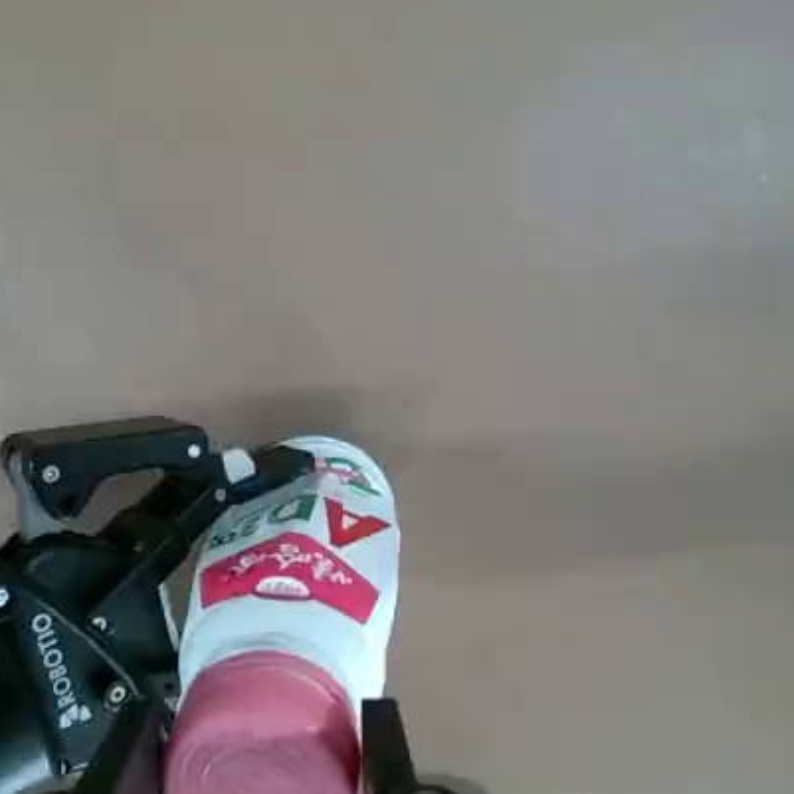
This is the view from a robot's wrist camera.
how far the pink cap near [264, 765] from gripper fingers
0.9 cm
